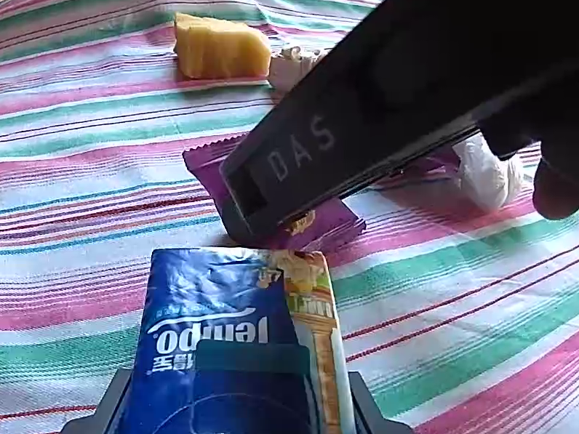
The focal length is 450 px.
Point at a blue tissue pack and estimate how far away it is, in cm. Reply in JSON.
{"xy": [237, 419], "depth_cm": 9.0}
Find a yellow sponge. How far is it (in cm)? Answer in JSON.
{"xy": [212, 48], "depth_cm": 27.6}
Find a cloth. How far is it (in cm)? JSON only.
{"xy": [43, 127], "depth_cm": 23.5}
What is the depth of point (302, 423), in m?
0.088
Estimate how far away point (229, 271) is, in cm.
11.9
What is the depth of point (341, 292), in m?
0.156
